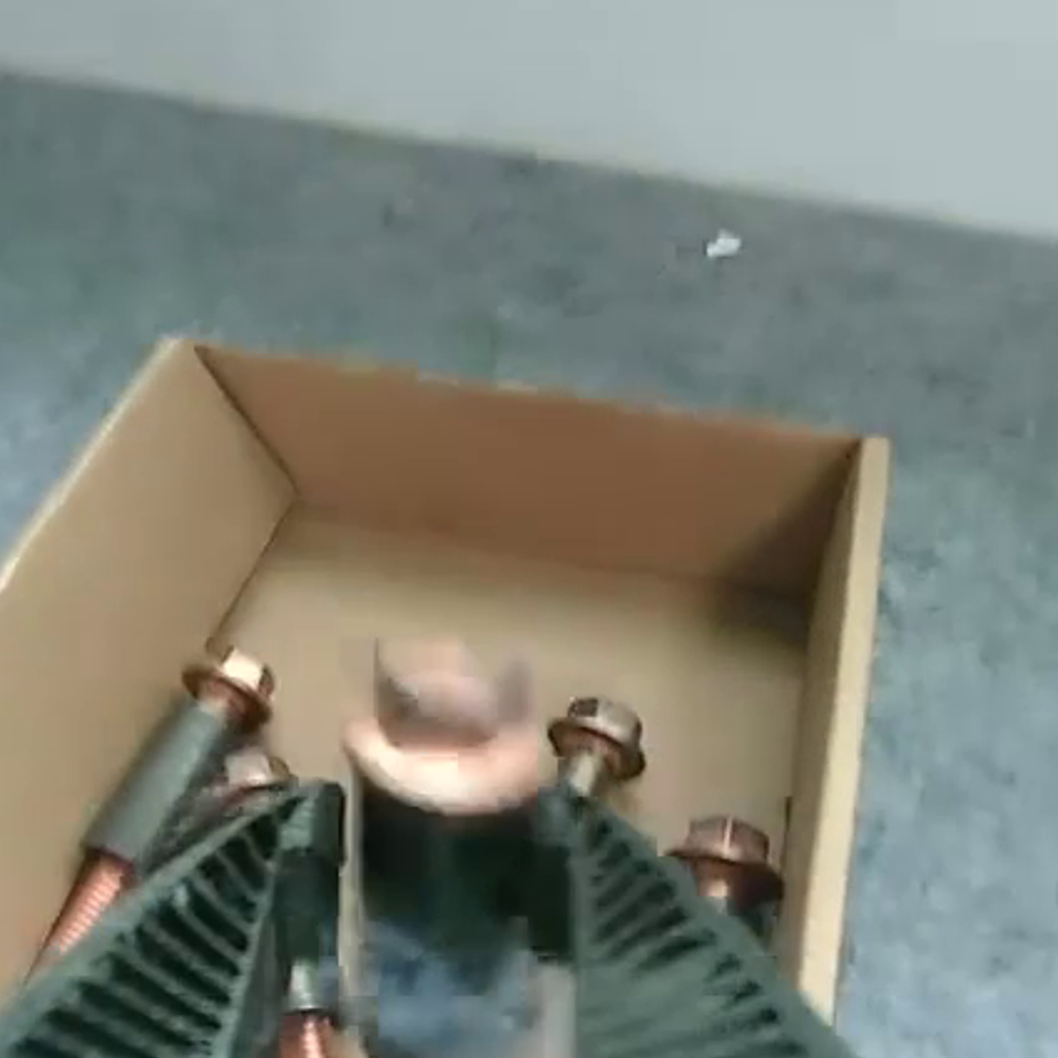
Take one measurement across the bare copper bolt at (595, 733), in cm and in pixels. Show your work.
Physical size ≈ 1.7 cm
Edge pixels: (585, 698), (610, 782)
Size in pixels = sqrt((610 - 585)^2 + (782 - 698)^2) = 88 px
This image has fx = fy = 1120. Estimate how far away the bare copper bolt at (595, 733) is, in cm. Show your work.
Distance = focal length * physical size / size in pixels = 1120 * 1.7 / 88 = 21.6 cm
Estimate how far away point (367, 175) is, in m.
0.381
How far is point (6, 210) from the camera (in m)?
0.392
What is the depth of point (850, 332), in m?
0.308
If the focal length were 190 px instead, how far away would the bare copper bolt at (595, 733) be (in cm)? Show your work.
Distance = focal length * physical size / size in pixels = 190 * 1.7 / 88 = 3.7 cm
